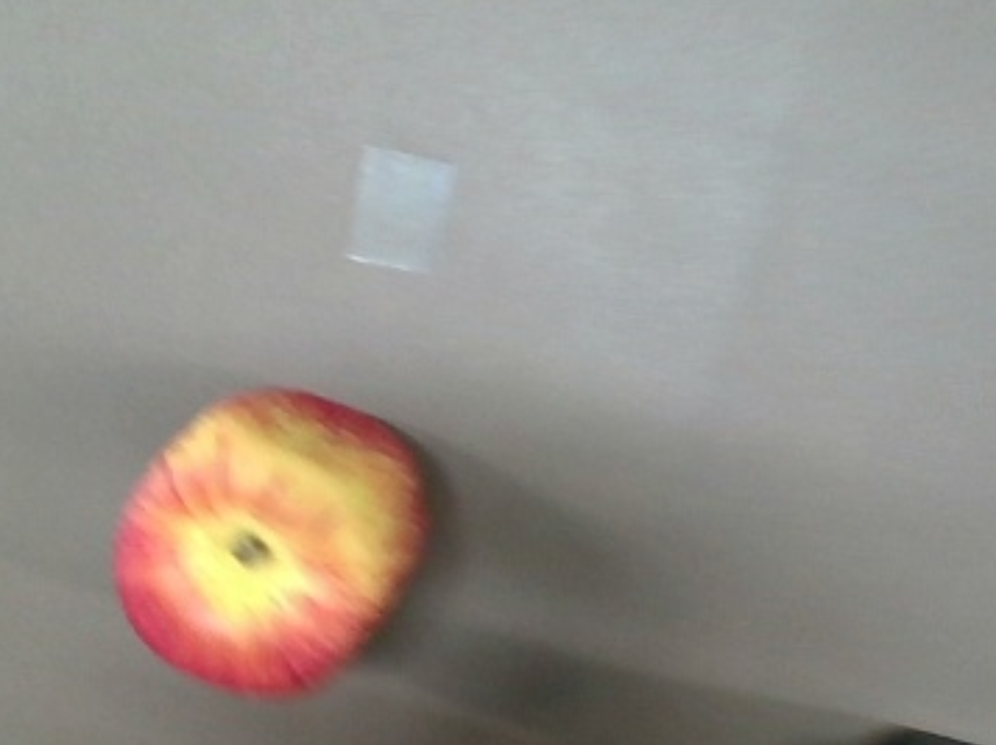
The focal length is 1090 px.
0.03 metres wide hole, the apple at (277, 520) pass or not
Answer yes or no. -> No
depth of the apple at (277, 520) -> Around 0.235 metres.
